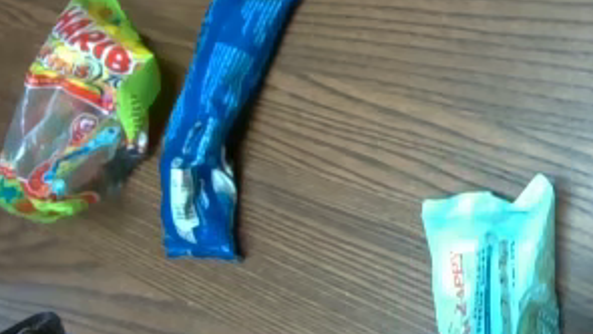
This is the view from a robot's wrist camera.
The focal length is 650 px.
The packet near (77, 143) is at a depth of 427mm.
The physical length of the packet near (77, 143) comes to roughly 151mm.
